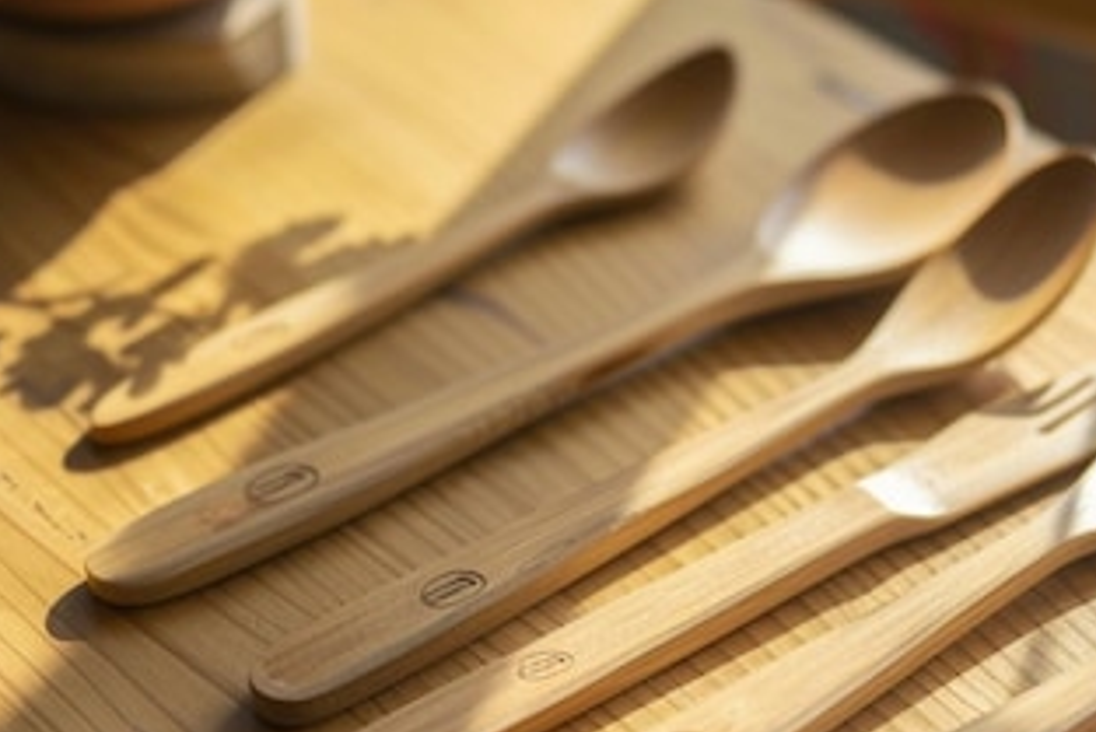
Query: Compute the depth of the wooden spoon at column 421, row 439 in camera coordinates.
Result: Maybe 0.650 meters.
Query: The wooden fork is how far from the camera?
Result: 0.608 meters, roughly.
